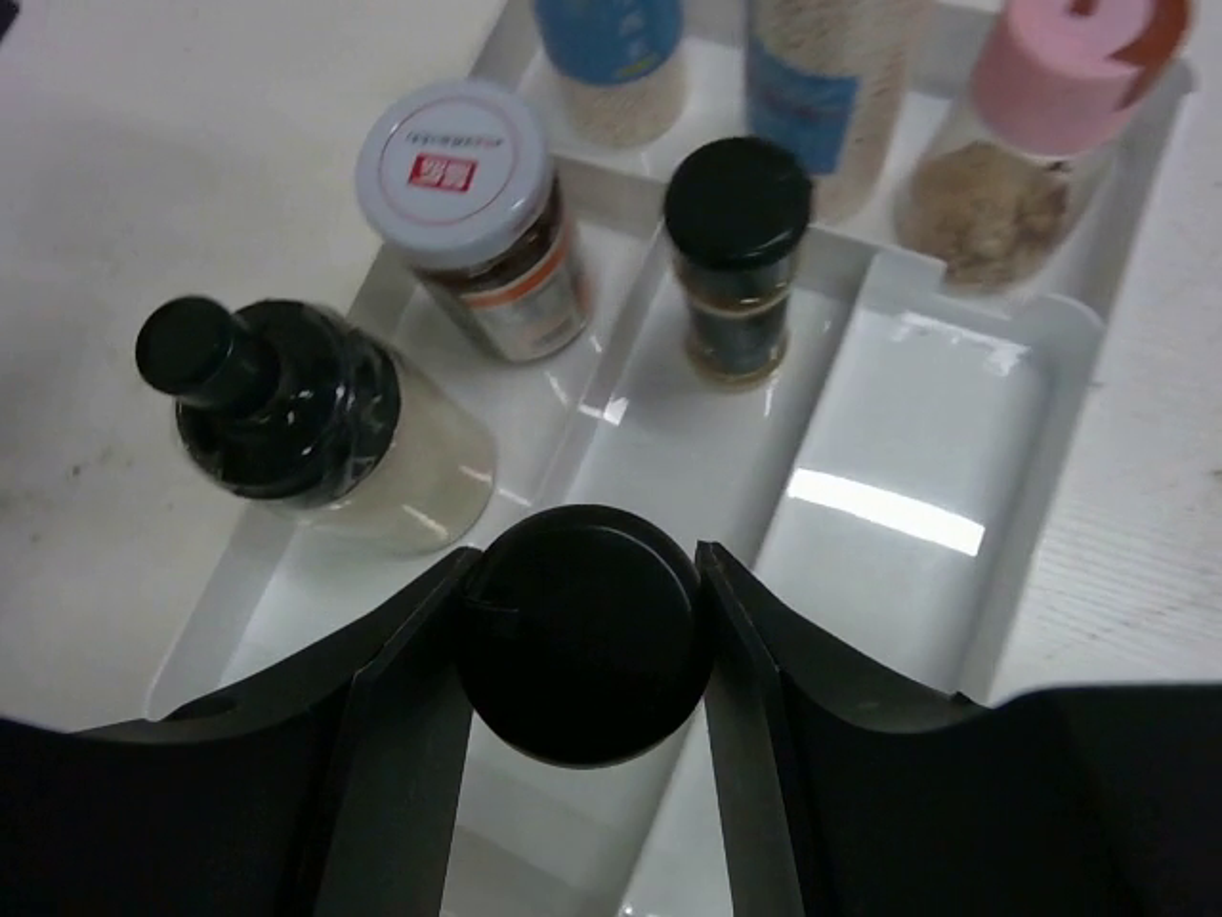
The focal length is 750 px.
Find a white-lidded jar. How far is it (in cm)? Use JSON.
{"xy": [455, 172], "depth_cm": 22.9}
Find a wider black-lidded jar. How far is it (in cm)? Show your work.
Position in the image: (736, 209)
Endpoints: (674, 261), (797, 261)
Size in the image = 797 - 674 = 123 px
Physical size ~ 3.4 cm
Depth = focal length * physical size / size in the image = 750 * 3.4 / 123 = 20.7 cm
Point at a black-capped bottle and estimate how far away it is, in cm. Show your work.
Position in the image: (308, 419)
Endpoints: (275, 508), (352, 325)
Size in the image = sqrt((352 - 275)**2 + (508 - 325)**2) = 199 px
Physical size ~ 5.5 cm
Depth = focal length * physical size / size in the image = 750 * 5.5 / 199 = 20.7 cm
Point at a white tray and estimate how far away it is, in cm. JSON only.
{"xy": [613, 421], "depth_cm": 30.4}
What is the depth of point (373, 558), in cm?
30.5
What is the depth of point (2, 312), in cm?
36.7
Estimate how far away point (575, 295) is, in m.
0.29
